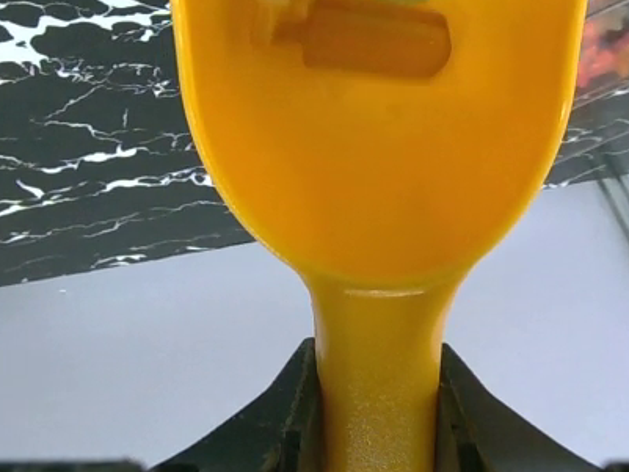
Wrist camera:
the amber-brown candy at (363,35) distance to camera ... 92 millimeters
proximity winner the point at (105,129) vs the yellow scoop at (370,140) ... The yellow scoop at (370,140)
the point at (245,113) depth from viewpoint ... 95 millimeters
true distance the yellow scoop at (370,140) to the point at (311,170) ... 10 millimeters
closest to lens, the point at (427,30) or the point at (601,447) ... The point at (427,30)
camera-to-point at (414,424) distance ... 109 millimeters
